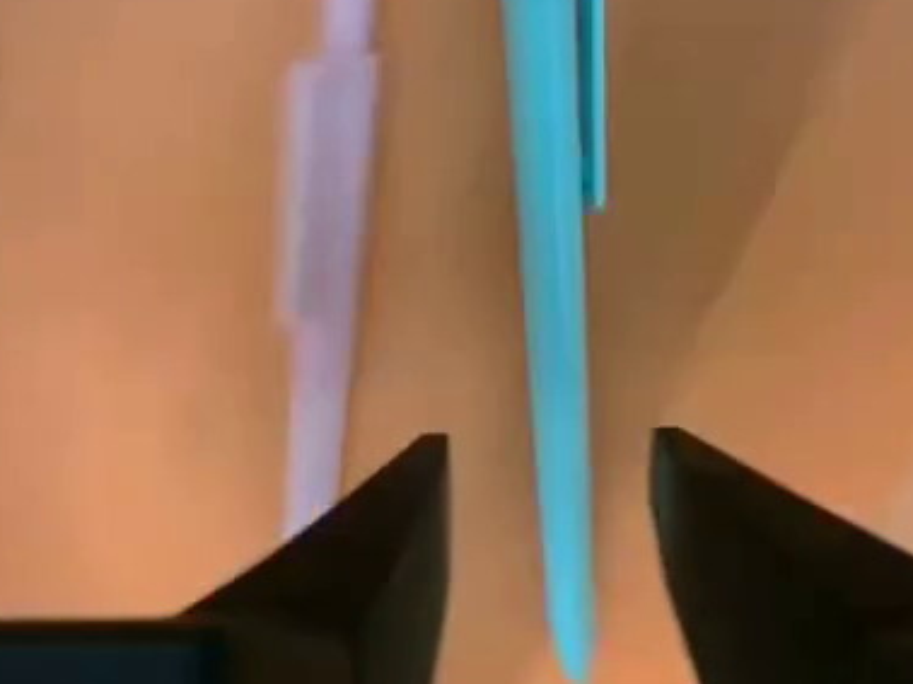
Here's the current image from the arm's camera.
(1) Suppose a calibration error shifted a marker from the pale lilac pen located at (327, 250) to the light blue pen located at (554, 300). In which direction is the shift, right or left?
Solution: right
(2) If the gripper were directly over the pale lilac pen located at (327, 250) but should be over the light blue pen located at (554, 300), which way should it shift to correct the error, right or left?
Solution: right
